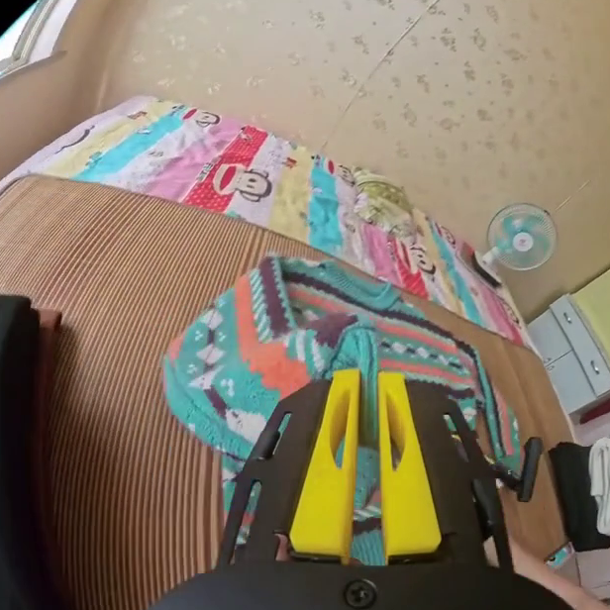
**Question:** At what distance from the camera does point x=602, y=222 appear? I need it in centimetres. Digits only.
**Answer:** 137.0

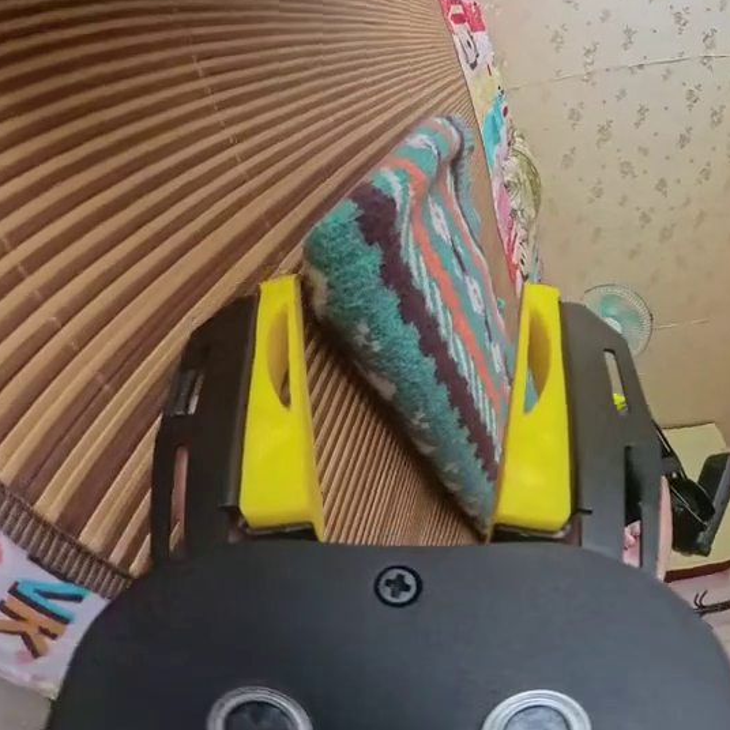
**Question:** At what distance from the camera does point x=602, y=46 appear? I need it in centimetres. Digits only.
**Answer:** 102.3

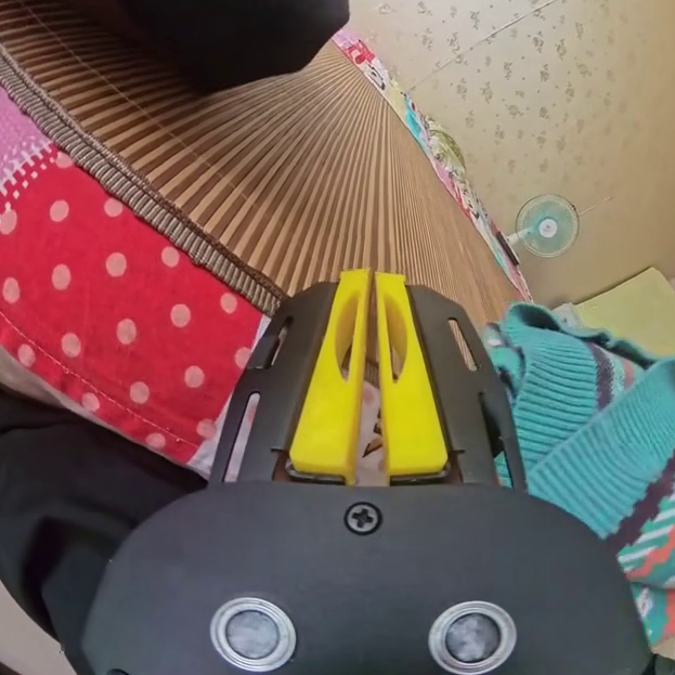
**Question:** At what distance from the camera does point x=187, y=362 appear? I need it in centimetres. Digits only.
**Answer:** 14.4

